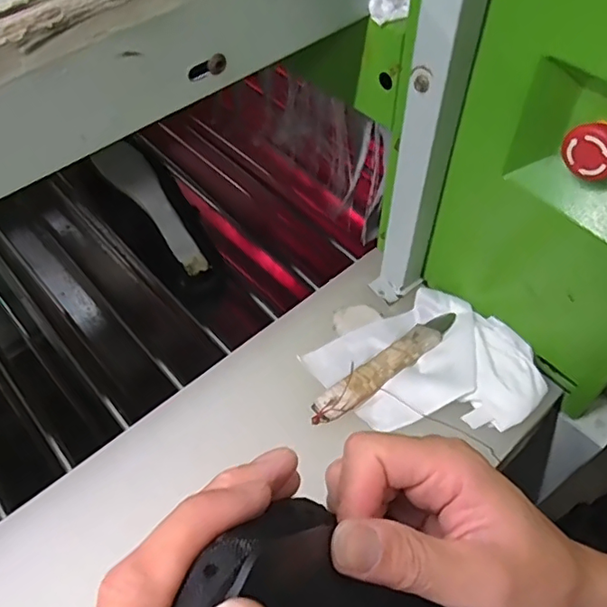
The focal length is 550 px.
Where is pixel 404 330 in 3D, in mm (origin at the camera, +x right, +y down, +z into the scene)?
(98, 26, 535)

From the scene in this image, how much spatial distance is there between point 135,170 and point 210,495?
1.764 ft

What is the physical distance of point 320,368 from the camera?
1.687 ft

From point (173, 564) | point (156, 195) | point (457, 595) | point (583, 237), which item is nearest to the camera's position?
point (173, 564)

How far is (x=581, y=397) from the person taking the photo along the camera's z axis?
496 millimetres

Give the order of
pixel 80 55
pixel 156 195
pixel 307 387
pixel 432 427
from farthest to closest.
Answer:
1. pixel 156 195
2. pixel 307 387
3. pixel 432 427
4. pixel 80 55

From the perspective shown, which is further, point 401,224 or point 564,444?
point 564,444

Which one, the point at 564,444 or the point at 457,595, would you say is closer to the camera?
the point at 457,595

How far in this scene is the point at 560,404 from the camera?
516 millimetres

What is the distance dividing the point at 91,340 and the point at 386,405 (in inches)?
20.89

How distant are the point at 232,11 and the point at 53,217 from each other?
31.20 inches

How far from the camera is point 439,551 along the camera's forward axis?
0.725 feet

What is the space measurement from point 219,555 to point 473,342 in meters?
0.391

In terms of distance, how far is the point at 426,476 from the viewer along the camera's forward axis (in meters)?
0.242

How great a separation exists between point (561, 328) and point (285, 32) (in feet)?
1.059

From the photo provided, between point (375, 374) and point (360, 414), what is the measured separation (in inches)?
1.50

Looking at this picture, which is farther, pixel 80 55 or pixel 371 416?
pixel 371 416

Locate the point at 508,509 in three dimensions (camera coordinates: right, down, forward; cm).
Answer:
(9.0, 9.0, 24.0)

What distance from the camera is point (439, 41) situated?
1.158 ft

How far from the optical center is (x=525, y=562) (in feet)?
0.743

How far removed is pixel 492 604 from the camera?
0.710ft

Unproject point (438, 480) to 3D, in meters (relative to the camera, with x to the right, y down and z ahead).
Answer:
(0.059, 0.078, 0.242)

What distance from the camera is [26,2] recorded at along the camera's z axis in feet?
0.897
